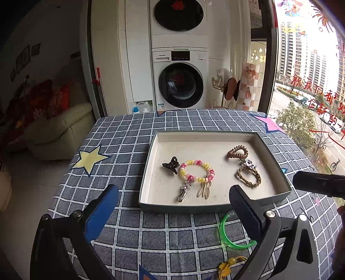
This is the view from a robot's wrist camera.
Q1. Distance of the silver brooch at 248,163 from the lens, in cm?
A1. Roughly 26.4 centimeters

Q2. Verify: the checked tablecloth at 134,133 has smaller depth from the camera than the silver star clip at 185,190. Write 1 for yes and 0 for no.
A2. 0

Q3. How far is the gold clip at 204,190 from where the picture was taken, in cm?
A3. Roughly 23.8 centimeters

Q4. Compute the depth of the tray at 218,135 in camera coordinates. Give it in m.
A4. Roughly 0.347 meters

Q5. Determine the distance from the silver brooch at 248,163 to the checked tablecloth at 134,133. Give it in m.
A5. Roughly 0.338 meters

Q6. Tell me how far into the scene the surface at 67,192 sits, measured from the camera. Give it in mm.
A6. Roughly 229 millimeters

